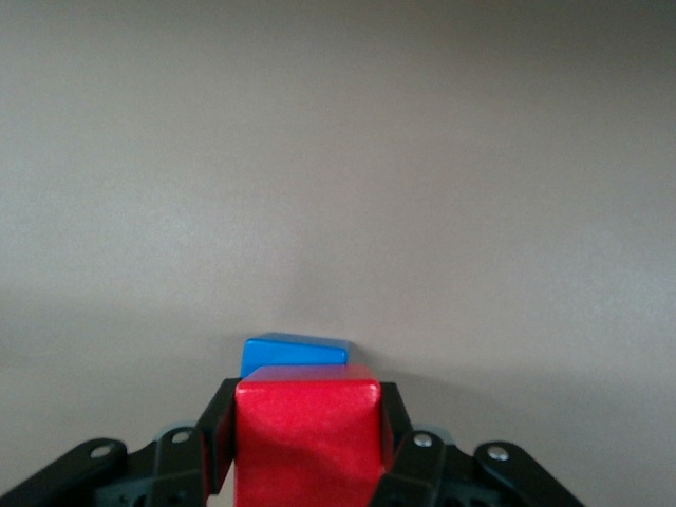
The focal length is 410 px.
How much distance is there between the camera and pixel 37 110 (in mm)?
271

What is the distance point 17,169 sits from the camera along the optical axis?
267 millimetres

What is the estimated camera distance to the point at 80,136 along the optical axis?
0.266m

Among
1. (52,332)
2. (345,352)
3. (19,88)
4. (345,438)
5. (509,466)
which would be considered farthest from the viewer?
(19,88)

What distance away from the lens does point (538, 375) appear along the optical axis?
0.228m

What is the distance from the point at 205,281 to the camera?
9.78 inches

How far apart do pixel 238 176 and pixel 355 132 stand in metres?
0.078

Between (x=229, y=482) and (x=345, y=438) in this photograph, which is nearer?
(x=345, y=438)

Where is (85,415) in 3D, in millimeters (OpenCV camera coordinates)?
(-154, 96, 243)

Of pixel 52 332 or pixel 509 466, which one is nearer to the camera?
pixel 509 466

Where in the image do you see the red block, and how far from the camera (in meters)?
(306, 433), 0.142 meters

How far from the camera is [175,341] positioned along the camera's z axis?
245mm

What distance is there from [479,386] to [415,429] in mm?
122

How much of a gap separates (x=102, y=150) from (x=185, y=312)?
0.121 m

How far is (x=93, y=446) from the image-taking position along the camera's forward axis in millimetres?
107

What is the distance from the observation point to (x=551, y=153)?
242mm

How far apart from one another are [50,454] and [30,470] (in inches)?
0.58

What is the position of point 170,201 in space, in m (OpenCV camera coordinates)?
(-0.107, -0.034, 0.256)

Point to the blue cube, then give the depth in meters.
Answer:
(294,354), 0.188 meters
